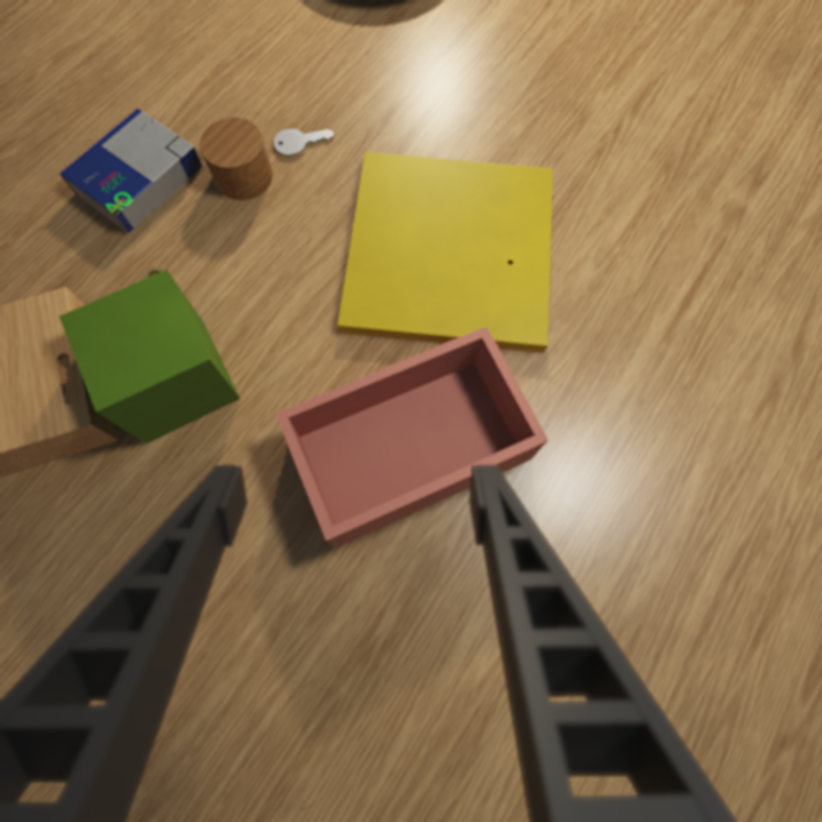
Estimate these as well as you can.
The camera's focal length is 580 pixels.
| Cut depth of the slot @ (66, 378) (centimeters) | 0.4 |
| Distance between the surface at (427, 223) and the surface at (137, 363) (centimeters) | 20.5 |
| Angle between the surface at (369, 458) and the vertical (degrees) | 90 |
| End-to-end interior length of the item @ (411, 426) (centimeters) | 11.8 |
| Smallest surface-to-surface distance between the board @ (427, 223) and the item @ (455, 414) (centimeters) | 0.8 |
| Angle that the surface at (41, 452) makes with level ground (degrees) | 90 |
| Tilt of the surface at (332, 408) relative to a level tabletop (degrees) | 90 |
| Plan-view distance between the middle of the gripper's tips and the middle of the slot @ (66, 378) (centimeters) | 20.5 |
